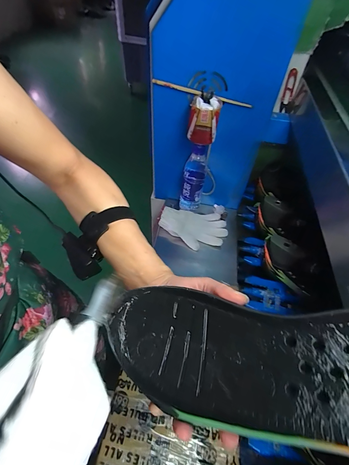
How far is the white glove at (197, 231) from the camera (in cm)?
72.9
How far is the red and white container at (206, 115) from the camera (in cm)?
57.0
